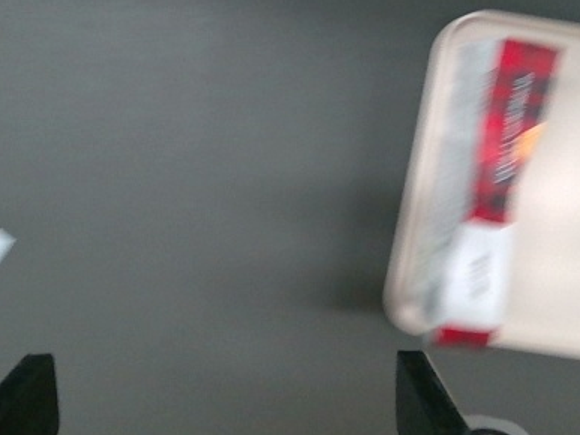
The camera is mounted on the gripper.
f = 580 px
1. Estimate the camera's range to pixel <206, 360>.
0.514 metres
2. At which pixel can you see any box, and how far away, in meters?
<492, 185>, 0.380 metres
